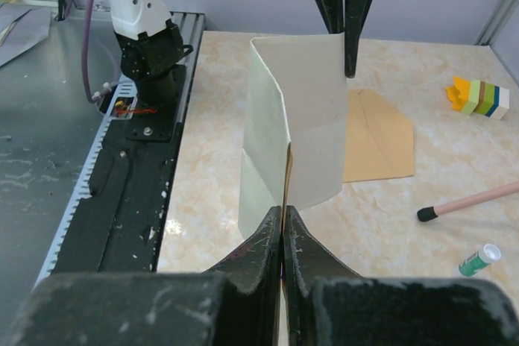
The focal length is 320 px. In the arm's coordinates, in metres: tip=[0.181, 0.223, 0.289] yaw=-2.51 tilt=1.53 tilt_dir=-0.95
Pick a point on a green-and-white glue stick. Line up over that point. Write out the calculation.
Green-and-white glue stick: at (485, 256)
Where the gripper would land: (256, 336)
Error right in the image ~ 0.256 m
Error up in the image ~ 0.070 m
Image right, in the arm's axes = (cos(yaw), sin(yaw)) = (cos(-2.51), sin(-2.51)) = (-0.807, -0.590)
Image up, in the arm's axes = (-sin(yaw), cos(yaw)) = (0.590, -0.807)
Move = error right * image right + error up * image up = 0.256 * (-0.807, -0.590) + 0.070 * (0.590, -0.807) = (-0.165, -0.208) m
Goal = tip + move = (0.181, 0.223) + (-0.165, -0.208) = (0.016, 0.015) m
Length of the move = sqrt((-0.165)**2 + (-0.208)**2) = 0.265 m
Lined up before moving (within 0.02 m)? 0.265 >= 0.02, so no
